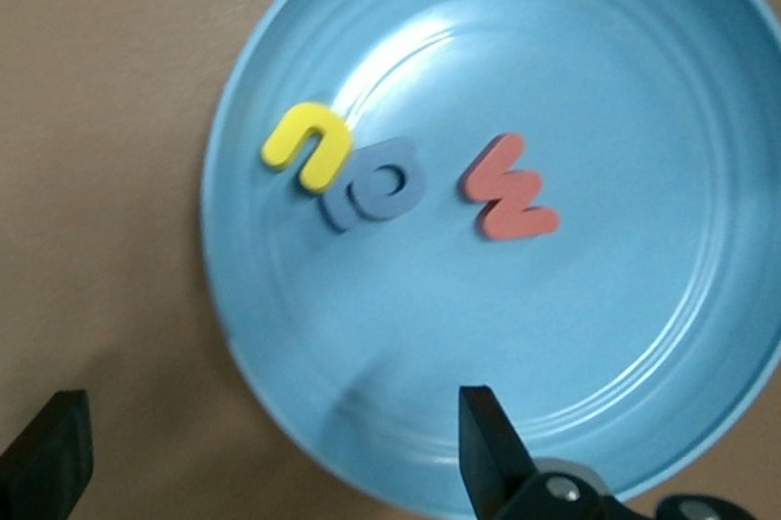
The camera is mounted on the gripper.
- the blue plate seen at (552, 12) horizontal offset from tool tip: Right 0.089 metres.
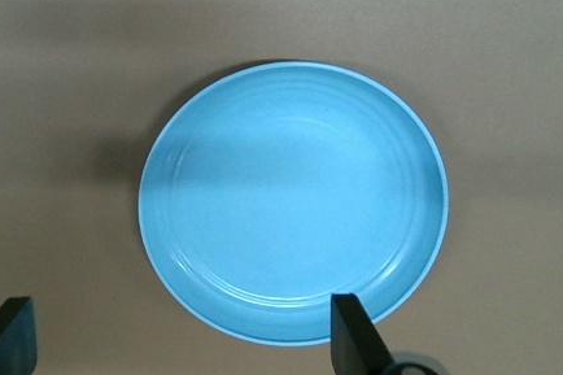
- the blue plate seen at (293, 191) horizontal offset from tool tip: Right 0.064 metres.
